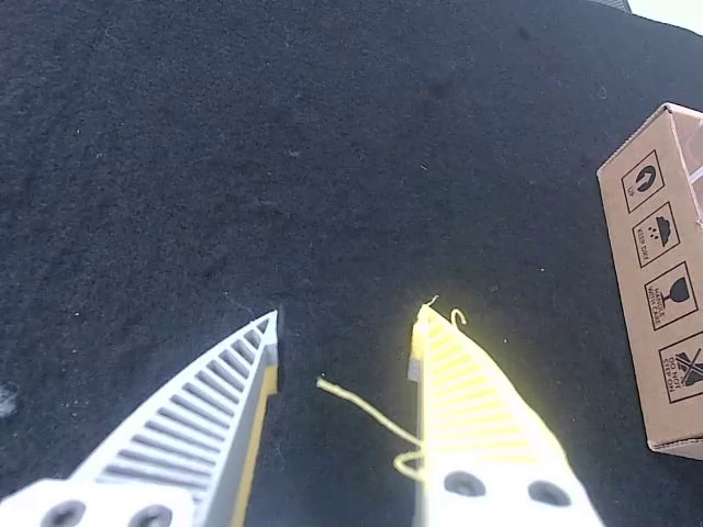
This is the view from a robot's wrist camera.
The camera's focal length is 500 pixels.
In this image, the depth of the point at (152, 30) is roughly 10 inches.
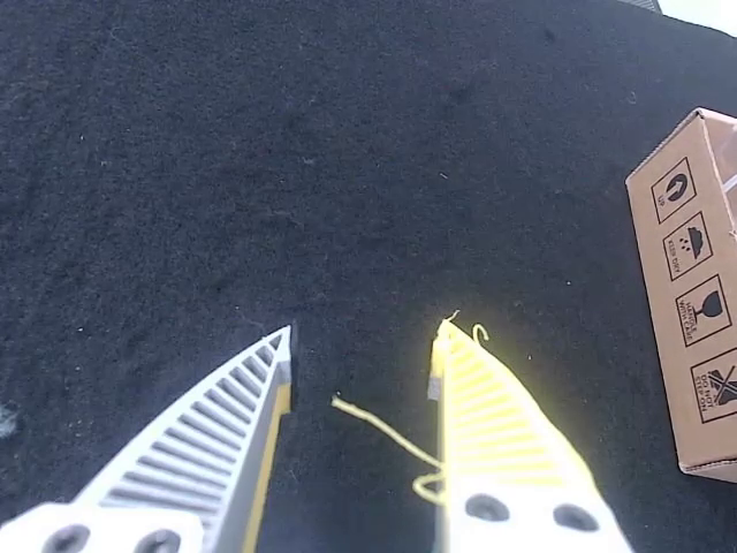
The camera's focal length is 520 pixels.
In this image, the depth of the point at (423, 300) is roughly 9 inches.
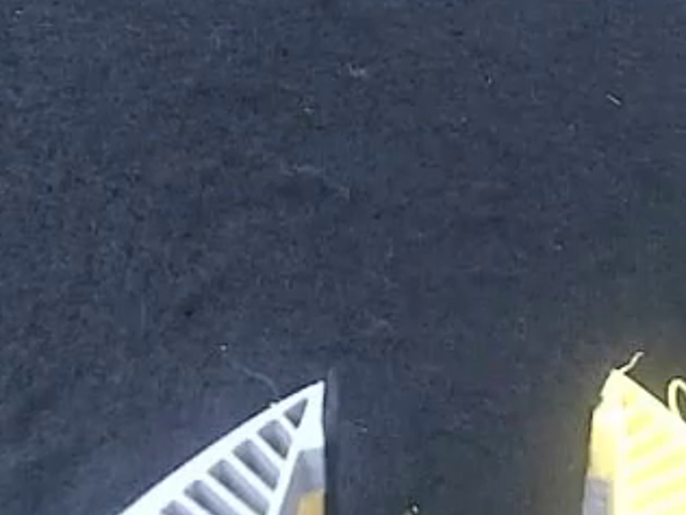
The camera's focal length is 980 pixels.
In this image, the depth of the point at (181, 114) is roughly 9 inches.
